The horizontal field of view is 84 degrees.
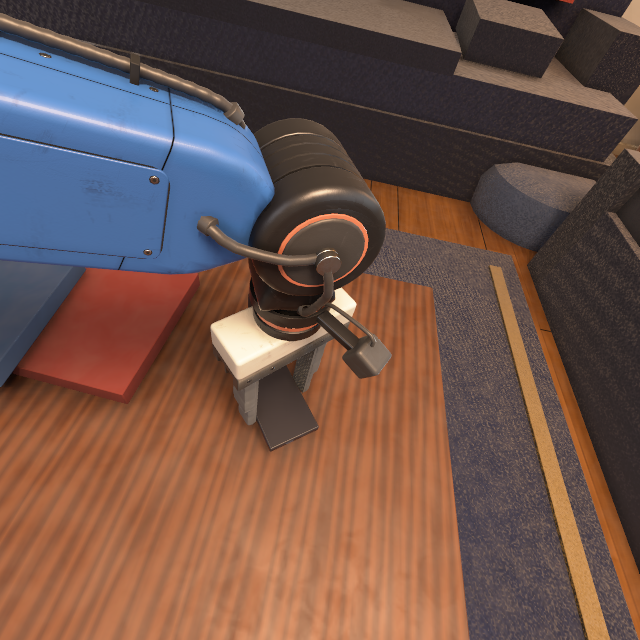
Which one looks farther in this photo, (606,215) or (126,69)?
(606,215)

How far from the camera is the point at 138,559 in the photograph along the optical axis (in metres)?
0.353

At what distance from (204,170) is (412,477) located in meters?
0.426

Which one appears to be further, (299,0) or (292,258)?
(299,0)

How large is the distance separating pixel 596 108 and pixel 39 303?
1918 millimetres

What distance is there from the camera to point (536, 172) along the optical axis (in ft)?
5.034

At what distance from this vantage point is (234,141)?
0.558 ft

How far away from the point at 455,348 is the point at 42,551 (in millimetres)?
1078

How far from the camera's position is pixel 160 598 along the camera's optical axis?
337 mm

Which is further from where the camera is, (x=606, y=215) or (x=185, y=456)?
(x=606, y=215)

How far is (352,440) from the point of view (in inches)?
18.24

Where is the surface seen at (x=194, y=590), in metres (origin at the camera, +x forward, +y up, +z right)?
(0.345, -0.264, -0.122)

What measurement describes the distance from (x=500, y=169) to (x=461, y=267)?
52.7cm

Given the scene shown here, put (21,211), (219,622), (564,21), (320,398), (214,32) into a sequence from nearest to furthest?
1. (21,211)
2. (219,622)
3. (320,398)
4. (214,32)
5. (564,21)

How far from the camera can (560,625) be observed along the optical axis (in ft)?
2.397

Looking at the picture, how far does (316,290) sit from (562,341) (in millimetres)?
1279

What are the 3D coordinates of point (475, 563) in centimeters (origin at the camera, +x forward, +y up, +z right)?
(77.5, -53.4, 34.1)

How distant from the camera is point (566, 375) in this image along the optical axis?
1.154m

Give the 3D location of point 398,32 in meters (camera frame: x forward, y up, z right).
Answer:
(1.347, 1.095, 0.299)

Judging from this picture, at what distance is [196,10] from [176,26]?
0.347 ft

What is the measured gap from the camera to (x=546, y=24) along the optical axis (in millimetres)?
1495

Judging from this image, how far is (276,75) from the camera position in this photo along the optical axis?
4.743 feet

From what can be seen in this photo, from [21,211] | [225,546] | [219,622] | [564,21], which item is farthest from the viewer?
[564,21]
